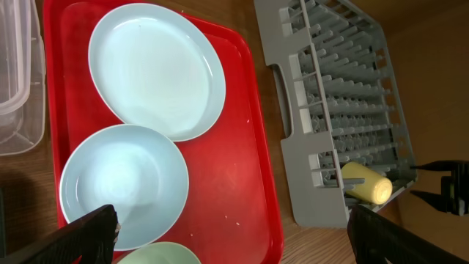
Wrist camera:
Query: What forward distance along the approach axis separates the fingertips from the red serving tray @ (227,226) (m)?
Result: 0.179
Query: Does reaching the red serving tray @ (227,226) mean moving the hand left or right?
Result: left
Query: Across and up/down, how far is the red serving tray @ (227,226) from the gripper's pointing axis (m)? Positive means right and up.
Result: [-0.010, -0.202]
